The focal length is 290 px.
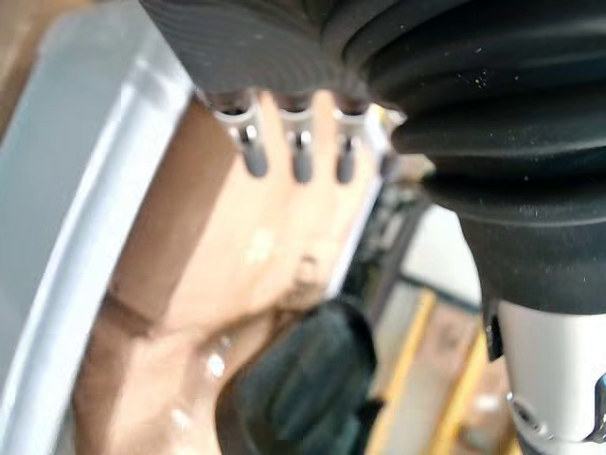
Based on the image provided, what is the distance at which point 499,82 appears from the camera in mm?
49

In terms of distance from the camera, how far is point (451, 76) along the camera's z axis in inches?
2.10

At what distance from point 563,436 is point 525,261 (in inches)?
2.83

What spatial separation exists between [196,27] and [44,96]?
16.3 centimetres

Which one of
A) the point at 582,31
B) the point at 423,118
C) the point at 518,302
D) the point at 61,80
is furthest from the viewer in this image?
the point at 61,80

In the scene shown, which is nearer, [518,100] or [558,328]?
[518,100]

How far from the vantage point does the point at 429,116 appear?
6.0 centimetres

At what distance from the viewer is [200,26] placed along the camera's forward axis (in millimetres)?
68

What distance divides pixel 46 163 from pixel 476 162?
0.634 feet

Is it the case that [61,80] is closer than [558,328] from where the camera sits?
No

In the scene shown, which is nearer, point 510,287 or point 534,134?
point 534,134

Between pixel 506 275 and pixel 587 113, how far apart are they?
4.7 centimetres

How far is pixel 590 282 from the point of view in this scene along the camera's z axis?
0.066 meters

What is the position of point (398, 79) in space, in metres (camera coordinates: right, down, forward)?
(0.019, -0.034, 0.062)

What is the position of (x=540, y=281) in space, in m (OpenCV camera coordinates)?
(0.058, 0.011, 0.072)

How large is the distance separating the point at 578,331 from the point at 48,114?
0.248m

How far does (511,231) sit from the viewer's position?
0.067m

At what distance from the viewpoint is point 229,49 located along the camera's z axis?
76 millimetres

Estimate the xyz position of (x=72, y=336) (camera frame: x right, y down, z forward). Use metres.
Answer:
(-0.117, 0.048, 0.142)

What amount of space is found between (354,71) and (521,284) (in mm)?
73

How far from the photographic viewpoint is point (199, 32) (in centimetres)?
7.0

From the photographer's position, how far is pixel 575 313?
71 millimetres

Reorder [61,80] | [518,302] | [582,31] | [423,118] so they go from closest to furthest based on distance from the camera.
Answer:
[582,31] < [423,118] < [518,302] < [61,80]
